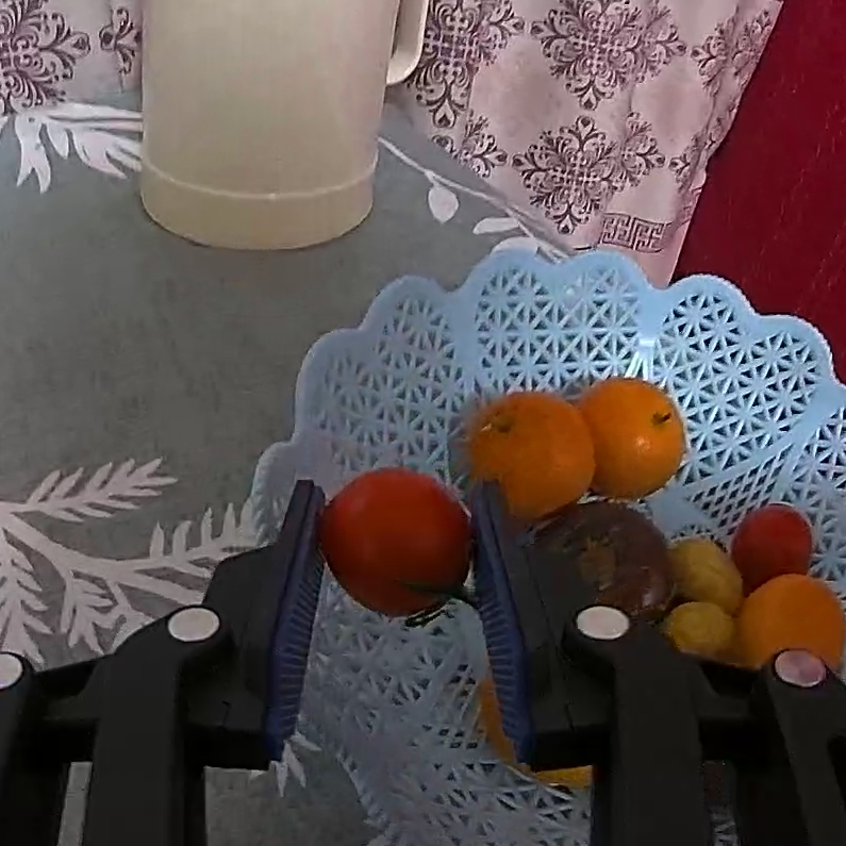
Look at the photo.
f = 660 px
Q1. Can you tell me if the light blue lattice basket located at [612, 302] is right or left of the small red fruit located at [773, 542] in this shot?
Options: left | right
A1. left

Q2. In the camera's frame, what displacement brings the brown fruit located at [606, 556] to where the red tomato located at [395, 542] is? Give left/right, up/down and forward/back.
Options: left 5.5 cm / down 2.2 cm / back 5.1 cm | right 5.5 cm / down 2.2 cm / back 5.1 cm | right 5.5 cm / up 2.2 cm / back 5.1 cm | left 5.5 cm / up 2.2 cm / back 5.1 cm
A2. left 5.5 cm / up 2.2 cm / back 5.1 cm

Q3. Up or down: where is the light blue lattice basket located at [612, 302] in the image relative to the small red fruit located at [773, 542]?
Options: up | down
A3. up

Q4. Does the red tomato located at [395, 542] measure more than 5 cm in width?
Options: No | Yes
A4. No

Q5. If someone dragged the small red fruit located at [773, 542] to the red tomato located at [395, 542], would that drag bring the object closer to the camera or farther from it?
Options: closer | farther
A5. closer

